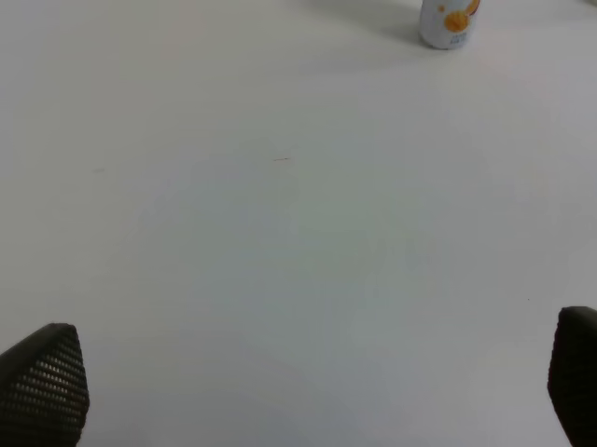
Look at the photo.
How far does the spot at (205, 310) lie from the point of view of this shot, in centimeters?
It's about 38.7 cm away.

distance camera the spot at (50, 191)
Give it in centimeters.
Its depth is about 44.5 cm.

what depth is the spot at (548, 338) at
Give it in centimeters.
Its depth is about 37.1 cm.

How far off is the spot at (133, 200) from whoever took this picture, in centimeters?
43.9 cm, roughly.

I'm trying to figure out if the spot at (441, 70) or the spot at (271, 410) is closer to the camera. Which?
The spot at (271, 410) sits closer.

What depth does the camera see the spot at (524, 246) at, in centimeters?
The spot at (524, 246) sits about 40.9 cm away.

